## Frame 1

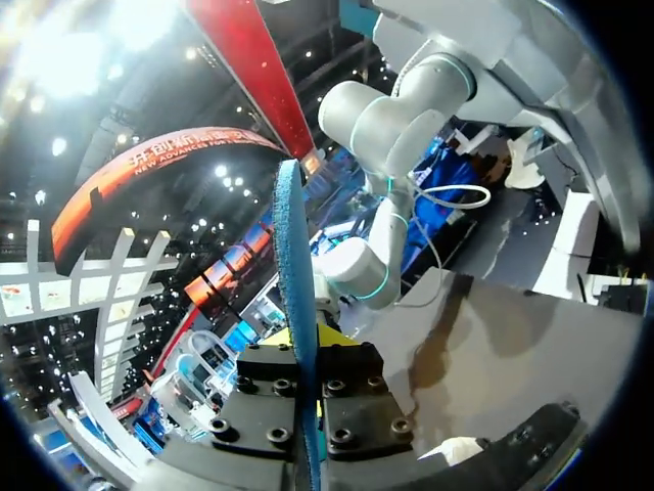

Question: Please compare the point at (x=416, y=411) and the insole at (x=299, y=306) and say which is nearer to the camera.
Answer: insole at (x=299, y=306)

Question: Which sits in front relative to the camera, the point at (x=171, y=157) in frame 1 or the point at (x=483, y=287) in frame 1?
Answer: point at (x=483, y=287) in frame 1

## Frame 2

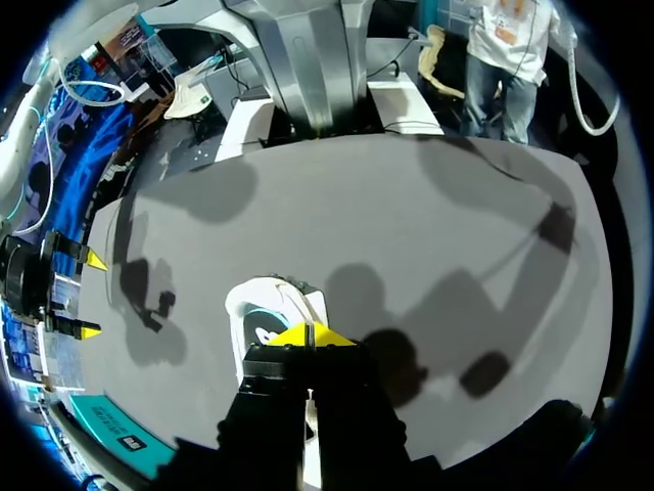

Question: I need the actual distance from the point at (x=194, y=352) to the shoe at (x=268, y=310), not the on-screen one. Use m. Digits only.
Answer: 0.22

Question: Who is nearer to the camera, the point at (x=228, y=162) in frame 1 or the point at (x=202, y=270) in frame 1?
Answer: point at (x=228, y=162) in frame 1

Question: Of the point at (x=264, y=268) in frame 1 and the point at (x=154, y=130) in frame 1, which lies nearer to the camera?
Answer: point at (x=154, y=130) in frame 1

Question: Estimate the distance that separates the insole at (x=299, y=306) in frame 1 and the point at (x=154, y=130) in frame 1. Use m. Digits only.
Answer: 4.59

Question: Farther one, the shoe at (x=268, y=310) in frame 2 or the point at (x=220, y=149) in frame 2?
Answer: point at (x=220, y=149) in frame 2

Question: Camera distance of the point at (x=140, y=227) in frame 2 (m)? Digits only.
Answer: 0.38

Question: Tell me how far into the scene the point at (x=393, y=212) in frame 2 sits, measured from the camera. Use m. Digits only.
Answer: 0.29

